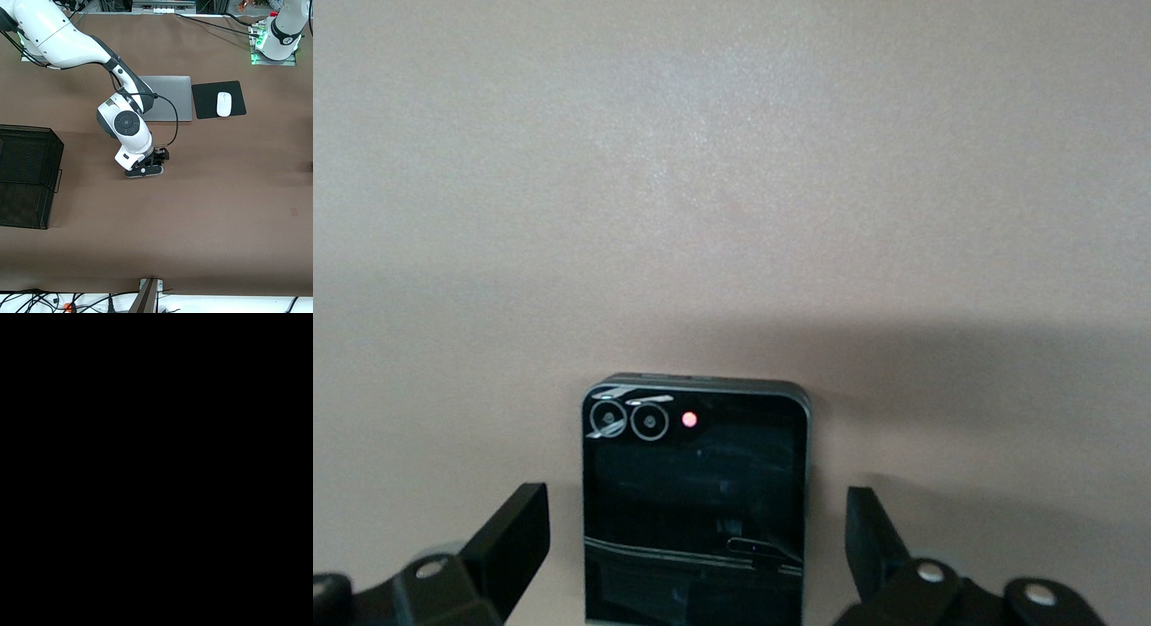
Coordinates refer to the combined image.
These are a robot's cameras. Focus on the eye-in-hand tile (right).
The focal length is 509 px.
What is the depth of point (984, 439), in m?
0.154
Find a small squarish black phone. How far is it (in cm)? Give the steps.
Pixel: (697, 508)
Endpoints: (583, 499), (805, 499)
Size in pixels = 805 - 583 = 222 px
True size ≈ 6.9 cm
Distance from the camera = focal length · true size / size in pixels = 509 · 6.9 / 222 = 15.8 cm
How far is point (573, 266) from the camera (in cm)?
16.8
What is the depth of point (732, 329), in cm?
16.2
